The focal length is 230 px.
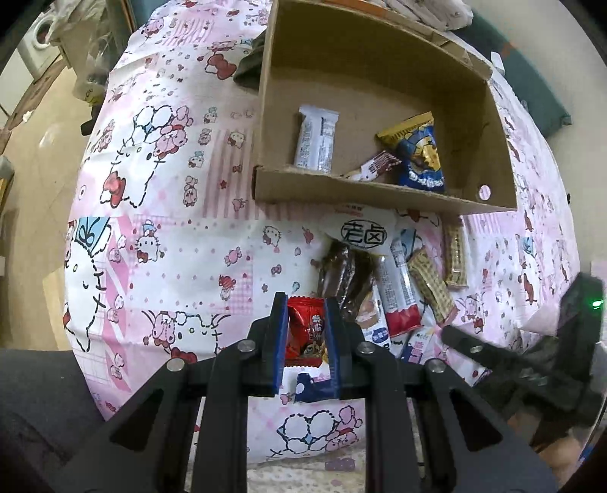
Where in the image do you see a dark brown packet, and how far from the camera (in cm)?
(345, 273), 20.2 cm

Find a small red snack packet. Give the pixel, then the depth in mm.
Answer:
(305, 330), 113 mm

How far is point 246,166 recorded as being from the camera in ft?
0.714

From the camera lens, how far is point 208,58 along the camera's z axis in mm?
236

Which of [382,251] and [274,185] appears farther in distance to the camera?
[382,251]

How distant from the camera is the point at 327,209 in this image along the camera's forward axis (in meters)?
0.222

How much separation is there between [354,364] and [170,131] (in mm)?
270

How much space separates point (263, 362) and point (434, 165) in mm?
253

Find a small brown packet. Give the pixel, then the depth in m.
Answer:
[376, 167], 0.227 m

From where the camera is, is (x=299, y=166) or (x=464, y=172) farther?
(x=464, y=172)

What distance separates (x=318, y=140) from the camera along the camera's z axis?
0.217m

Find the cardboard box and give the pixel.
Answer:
(379, 192)

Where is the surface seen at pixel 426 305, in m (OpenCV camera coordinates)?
(0.136, 0.070, 0.229)

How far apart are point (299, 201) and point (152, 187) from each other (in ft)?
0.476

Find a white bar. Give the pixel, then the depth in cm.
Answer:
(317, 140), 21.7 cm

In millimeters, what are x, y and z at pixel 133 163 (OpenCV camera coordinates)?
(-181, -84, 188)

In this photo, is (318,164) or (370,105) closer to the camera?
(318,164)

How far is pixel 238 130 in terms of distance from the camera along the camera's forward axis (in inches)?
8.85

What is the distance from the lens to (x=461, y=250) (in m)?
0.246

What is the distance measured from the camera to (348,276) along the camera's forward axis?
0.202 m

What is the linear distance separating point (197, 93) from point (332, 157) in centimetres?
18.9

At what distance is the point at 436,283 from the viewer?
226 mm

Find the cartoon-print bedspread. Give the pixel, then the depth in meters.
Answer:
(171, 235), 0.185 meters
